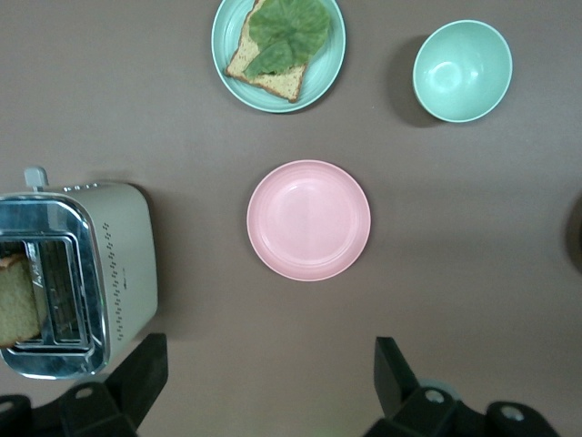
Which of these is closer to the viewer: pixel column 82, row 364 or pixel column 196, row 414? Pixel column 82, row 364.
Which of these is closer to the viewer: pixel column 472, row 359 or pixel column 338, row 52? Pixel column 338, row 52.
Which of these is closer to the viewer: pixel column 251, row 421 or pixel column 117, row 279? Pixel column 117, row 279.
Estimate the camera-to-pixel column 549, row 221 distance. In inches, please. 22.5 in.
